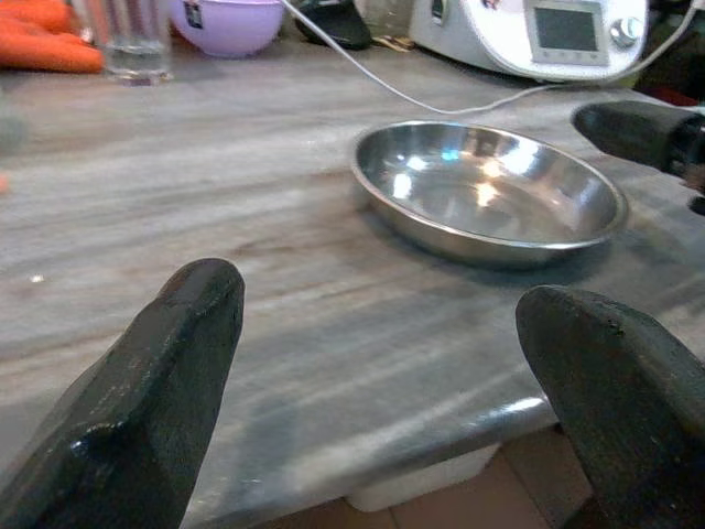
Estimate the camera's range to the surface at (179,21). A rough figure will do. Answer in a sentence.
It's 0.49 metres away.
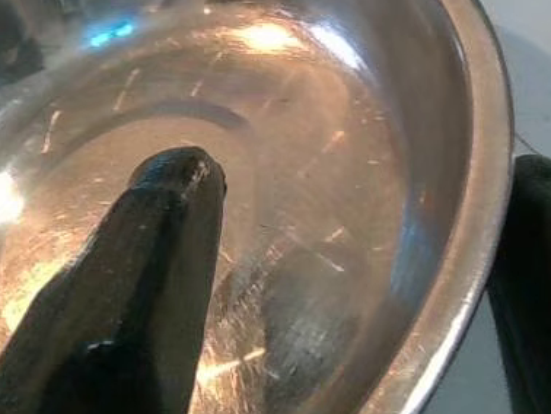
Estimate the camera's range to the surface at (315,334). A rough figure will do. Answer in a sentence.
It's 0.12 metres away.
